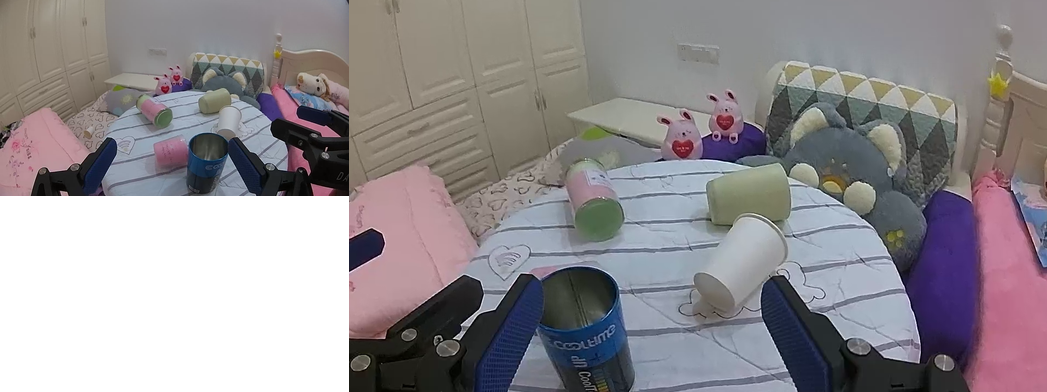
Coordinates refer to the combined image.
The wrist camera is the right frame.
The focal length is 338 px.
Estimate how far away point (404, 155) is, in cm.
148.3
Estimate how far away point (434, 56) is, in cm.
143.8
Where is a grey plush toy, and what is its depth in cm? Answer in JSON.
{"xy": [859, 167], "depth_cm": 79.5}
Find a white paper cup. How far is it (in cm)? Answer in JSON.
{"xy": [742, 263], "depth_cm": 30.9}
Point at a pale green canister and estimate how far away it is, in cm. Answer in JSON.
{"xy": [748, 194], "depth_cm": 41.5}
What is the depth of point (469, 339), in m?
0.077
